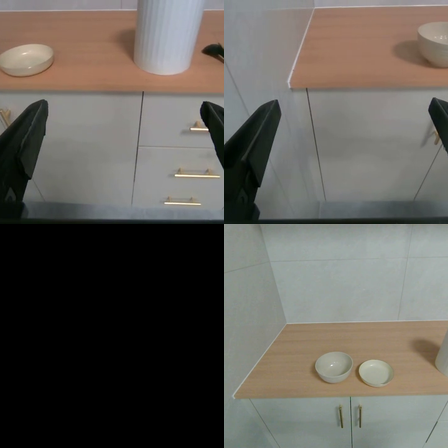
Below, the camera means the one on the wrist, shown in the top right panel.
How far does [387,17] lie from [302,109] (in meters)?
0.501

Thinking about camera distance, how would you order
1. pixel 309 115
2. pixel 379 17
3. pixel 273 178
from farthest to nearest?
pixel 379 17, pixel 309 115, pixel 273 178

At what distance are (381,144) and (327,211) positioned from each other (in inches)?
21.88

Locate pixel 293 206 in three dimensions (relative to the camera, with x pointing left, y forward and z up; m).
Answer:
(0.100, 0.473, -0.224)

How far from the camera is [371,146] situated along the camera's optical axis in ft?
1.927

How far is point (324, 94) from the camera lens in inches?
17.76

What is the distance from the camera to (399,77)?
422 millimetres

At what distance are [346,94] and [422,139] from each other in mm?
280

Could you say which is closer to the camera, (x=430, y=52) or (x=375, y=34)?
(x=430, y=52)

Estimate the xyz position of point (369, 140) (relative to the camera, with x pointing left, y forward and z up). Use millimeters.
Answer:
(-96, 568, -80)

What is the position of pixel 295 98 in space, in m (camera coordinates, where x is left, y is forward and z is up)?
(0.091, 0.460, 0.030)

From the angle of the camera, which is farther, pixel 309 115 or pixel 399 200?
pixel 399 200

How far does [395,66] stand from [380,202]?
0.755m

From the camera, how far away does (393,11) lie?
0.791 meters

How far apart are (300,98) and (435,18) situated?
619mm

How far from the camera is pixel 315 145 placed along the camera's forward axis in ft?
1.900

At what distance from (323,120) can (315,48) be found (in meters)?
0.192

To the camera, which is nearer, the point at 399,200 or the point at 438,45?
the point at 438,45

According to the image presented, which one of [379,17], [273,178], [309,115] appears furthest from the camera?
[379,17]

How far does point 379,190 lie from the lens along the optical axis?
81.9 cm

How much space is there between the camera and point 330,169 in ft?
2.227

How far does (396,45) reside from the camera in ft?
1.820

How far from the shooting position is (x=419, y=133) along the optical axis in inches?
21.65
